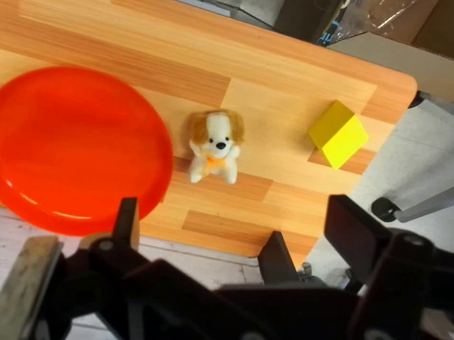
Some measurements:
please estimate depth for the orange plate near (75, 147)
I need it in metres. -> 0.339 metres or so.
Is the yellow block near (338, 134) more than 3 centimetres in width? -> yes
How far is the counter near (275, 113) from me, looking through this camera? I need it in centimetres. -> The camera is 32.8 centimetres from the counter near (275, 113).
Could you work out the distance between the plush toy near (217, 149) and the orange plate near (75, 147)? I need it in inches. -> 5.4 inches
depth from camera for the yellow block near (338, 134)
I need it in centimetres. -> I'd say 29.6 centimetres.
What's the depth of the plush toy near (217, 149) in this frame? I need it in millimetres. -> Around 322 millimetres.
